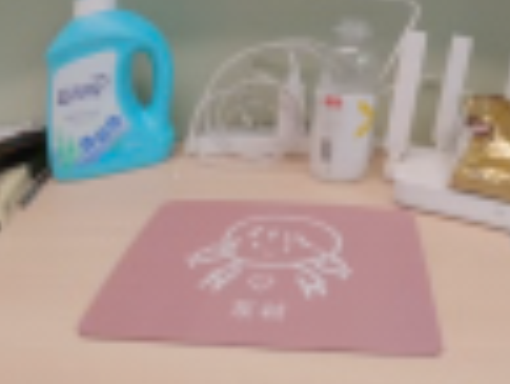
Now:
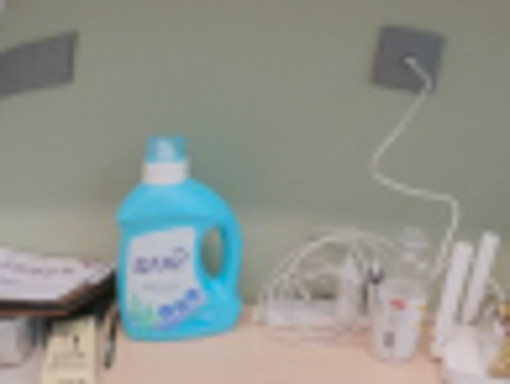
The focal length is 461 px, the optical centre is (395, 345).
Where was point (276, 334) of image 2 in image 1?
[206, 161]
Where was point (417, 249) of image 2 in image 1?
[358, 41]
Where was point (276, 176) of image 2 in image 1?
[216, 1]
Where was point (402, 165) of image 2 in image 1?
out of view
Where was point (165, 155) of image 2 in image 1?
out of view
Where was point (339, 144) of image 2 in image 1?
out of view
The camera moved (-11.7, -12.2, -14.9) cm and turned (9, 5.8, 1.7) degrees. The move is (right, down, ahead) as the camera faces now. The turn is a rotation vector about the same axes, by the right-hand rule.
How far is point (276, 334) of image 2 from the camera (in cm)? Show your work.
In image 1: (206, 161)
Lens distortion: too large to triangulate
Estimated depth ≈ 66.3 cm
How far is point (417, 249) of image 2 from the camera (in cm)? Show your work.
In image 1: (358, 41)
Lens distortion: too large to triangulate
Estimated depth ≈ 57.3 cm
